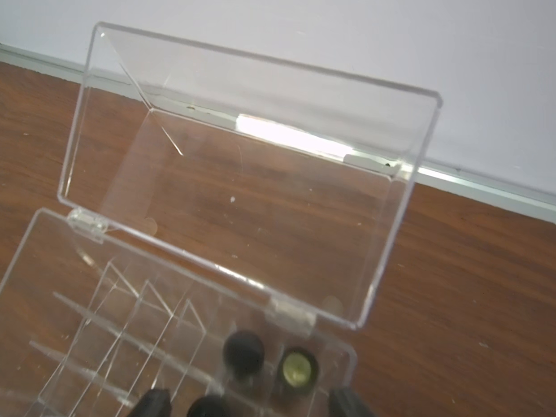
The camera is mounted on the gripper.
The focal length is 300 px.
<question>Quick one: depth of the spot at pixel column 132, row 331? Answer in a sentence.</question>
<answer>The estimated depth of the spot at pixel column 132, row 331 from the camera is 216 mm.</answer>
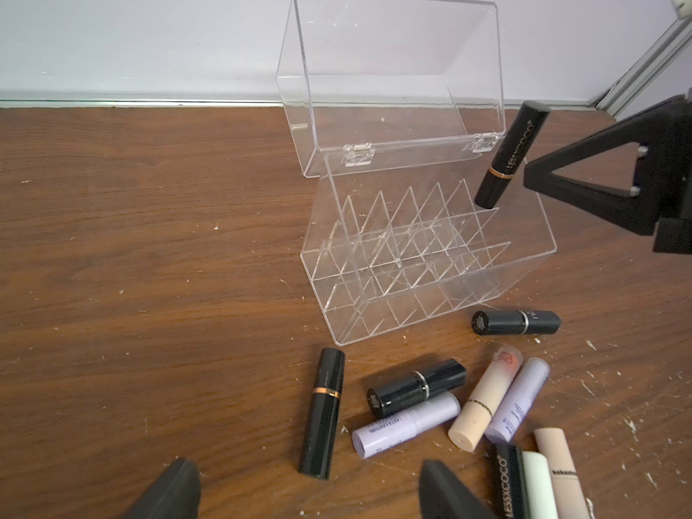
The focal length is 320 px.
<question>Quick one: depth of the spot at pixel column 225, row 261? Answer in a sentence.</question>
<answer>The estimated depth of the spot at pixel column 225, row 261 from the camera is 269 mm.</answer>
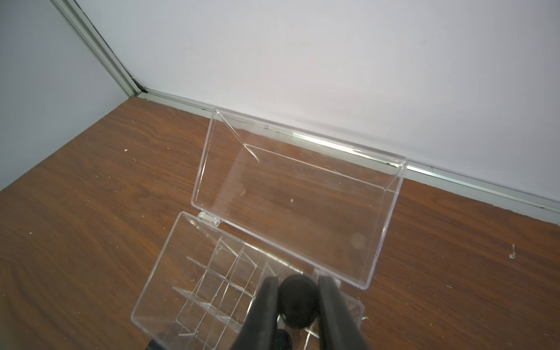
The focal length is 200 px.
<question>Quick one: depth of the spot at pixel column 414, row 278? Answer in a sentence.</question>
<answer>The estimated depth of the spot at pixel column 414, row 278 from the camera is 233 mm.</answer>
